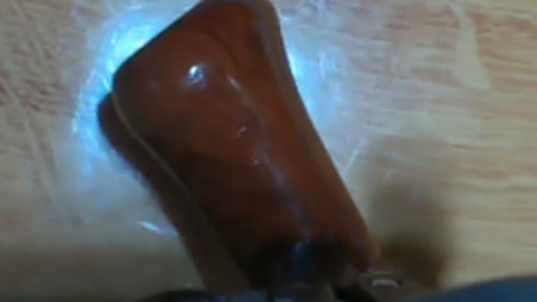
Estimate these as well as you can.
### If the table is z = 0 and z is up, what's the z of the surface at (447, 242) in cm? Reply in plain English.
It's 0.0 centimeters up.

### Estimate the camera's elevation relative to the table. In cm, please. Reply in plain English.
The camera is at 27.5 centimeters.

